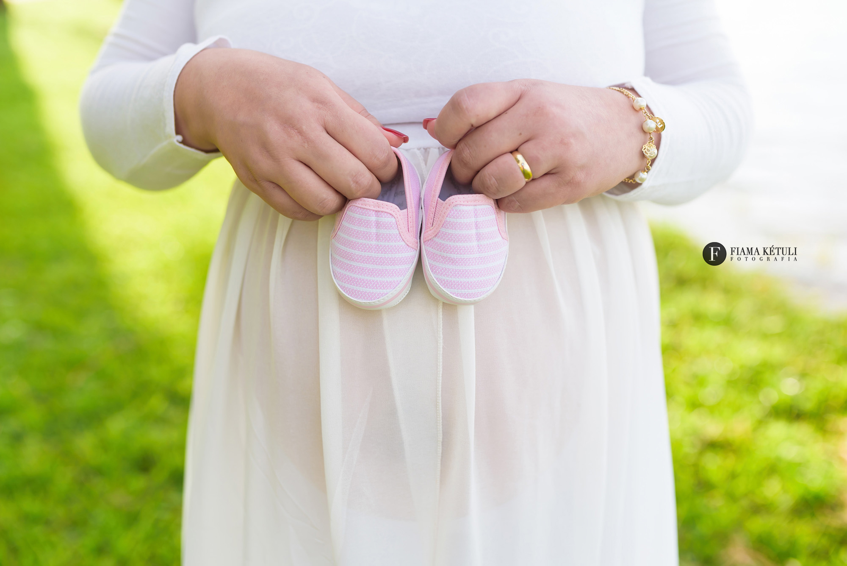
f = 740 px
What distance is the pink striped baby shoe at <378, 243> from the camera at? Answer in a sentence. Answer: It's 450mm away.
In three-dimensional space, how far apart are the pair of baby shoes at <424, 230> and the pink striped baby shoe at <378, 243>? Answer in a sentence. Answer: I'd say 31mm.
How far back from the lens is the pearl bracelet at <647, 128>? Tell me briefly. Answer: Roughly 480mm.
